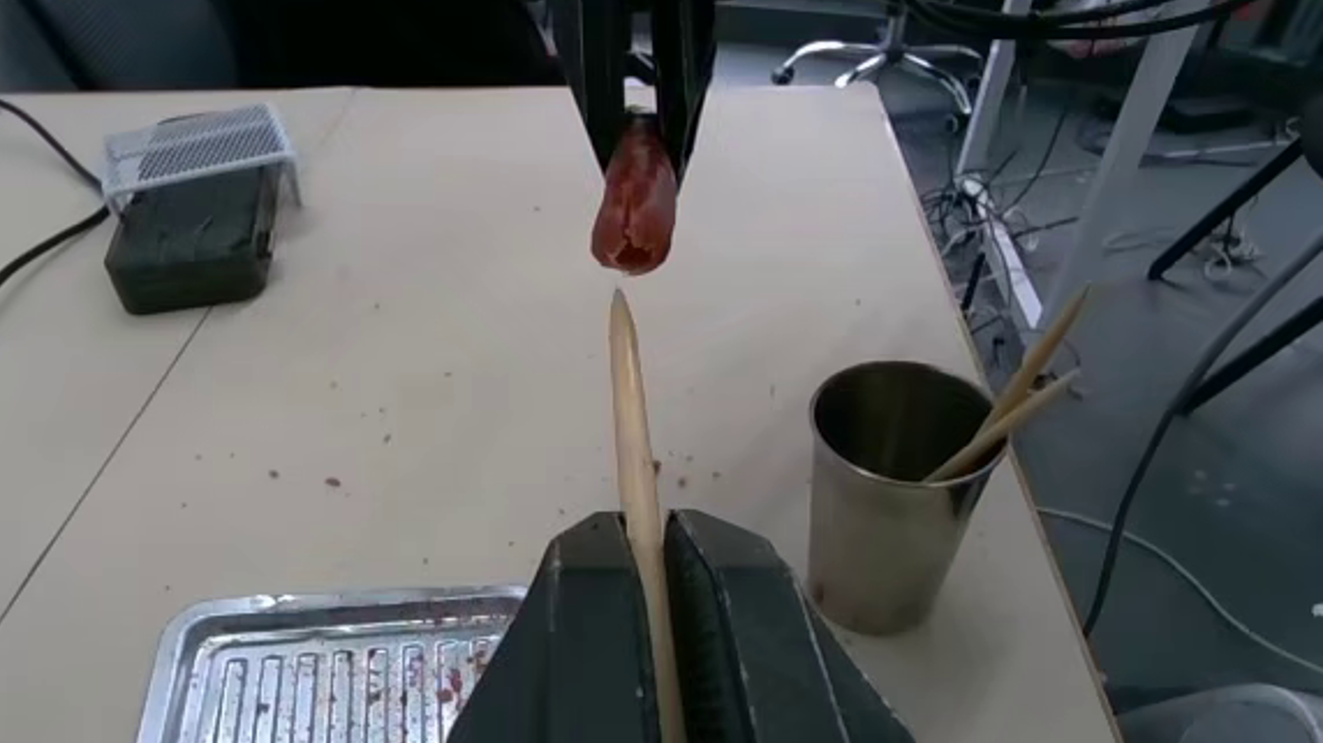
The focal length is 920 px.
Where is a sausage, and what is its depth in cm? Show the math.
Pixel: (632, 227)
Edges: (605, 187), (675, 204)
Apparent size = sqrt((675 - 605)**2 + (204 - 187)**2) = 72 px
Real size ~ 1.6 cm
Depth = focal length * real size / apparent size = 920 * 1.6 / 72 = 20.4 cm
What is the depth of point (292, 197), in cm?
61.8
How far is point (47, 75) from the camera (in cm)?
88.8
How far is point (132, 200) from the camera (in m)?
0.563
